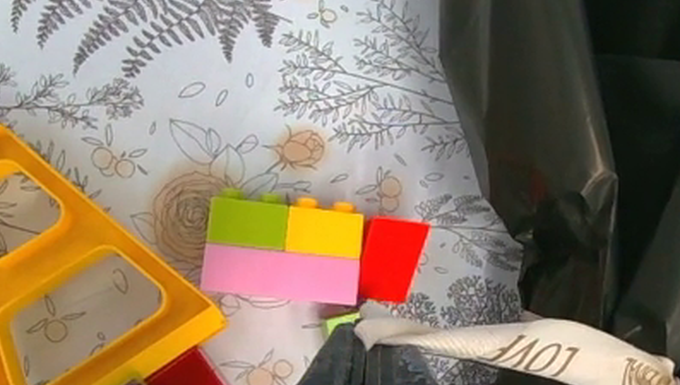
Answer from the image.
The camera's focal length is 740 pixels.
Query: How much distance separates the camera from the point at (127, 348) in millimeters?
Result: The z-distance from the camera to the point at (127, 348) is 294 millimeters.
Query: Compare the depth of the point at (266, 100) and the point at (2, 295). Which is farther?
Result: Comparing the point at (2, 295) and the point at (266, 100), the more distant object is the point at (266, 100).
Query: What's the distance to the point at (648, 177) from the camera position in millimeters?
Result: By my estimate, the point at (648, 177) is 263 millimeters from the camera.
Query: Range to the point at (312, 259) in millimeters?
Result: The picture puts the point at (312, 259) at a depth of 305 millimeters.
